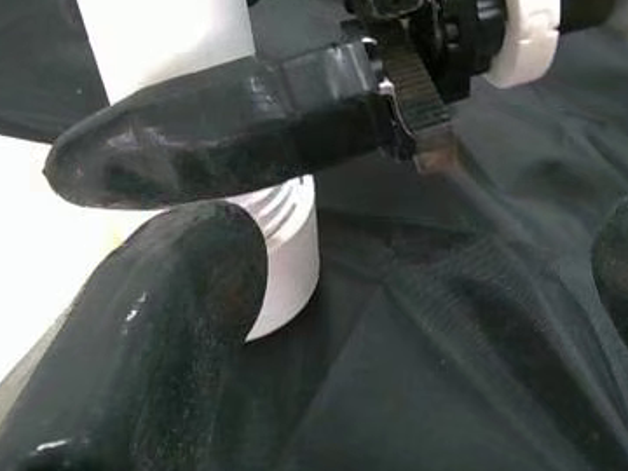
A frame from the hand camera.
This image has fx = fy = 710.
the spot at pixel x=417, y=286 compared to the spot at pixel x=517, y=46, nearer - the spot at pixel x=517, y=46
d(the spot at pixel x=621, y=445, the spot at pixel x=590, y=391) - 1.5 cm
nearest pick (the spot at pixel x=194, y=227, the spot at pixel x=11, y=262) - the spot at pixel x=194, y=227
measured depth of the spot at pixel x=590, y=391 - 17.7 cm
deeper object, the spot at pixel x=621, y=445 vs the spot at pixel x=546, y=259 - the spot at pixel x=546, y=259
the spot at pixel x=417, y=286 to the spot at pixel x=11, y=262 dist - 11.6 cm
